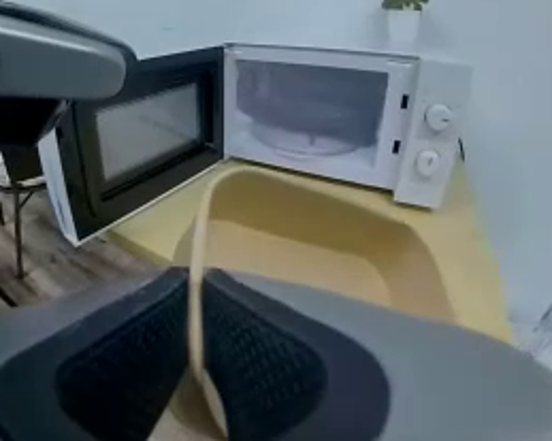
Let me know whether pixel x=365, y=13 is farther from the camera than 50 cm. Yes or no?
yes
Depth to pixel x=47, y=288, please.
118.2 cm
What's the depth of the microwave at x=342, y=124 in this frame?
77.1 cm
